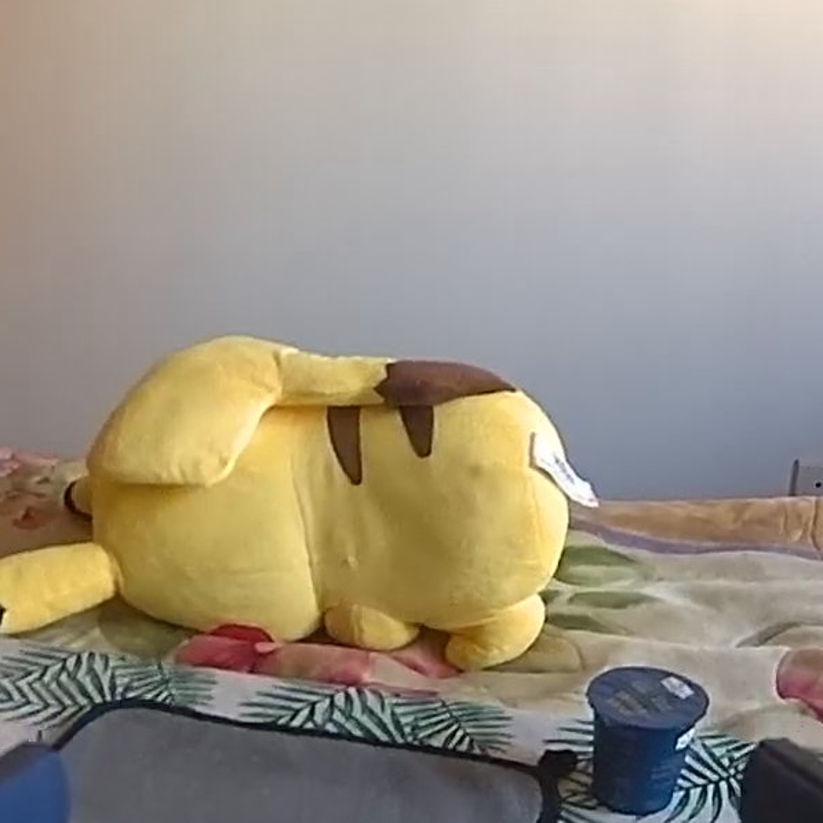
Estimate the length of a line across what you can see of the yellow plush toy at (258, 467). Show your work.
Actual span ≈ 21.6 cm
Opposite edges: (249, 623), (267, 342)
Apparent span = √((267 − 249)² + (623 − 342)²) = 282 px
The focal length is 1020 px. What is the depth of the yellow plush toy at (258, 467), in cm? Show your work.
Depth = focal length × actual span / apparent span = 1020 × 21.6 / 282 = 78.1 cm
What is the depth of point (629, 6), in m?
1.483
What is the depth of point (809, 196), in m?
1.514
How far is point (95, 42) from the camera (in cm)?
169.4
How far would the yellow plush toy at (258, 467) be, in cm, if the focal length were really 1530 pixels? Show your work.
Depth = focal length × actual span / apparent span = 1530 × 21.6 / 282 = 117.2 cm
